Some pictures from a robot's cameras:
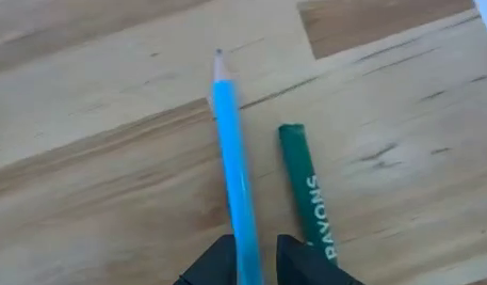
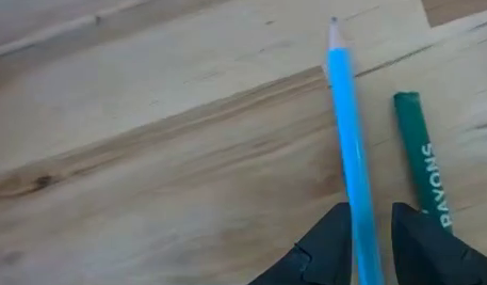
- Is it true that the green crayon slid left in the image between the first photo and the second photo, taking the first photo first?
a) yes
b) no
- b
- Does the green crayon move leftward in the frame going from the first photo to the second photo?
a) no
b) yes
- a
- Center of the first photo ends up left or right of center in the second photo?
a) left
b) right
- b
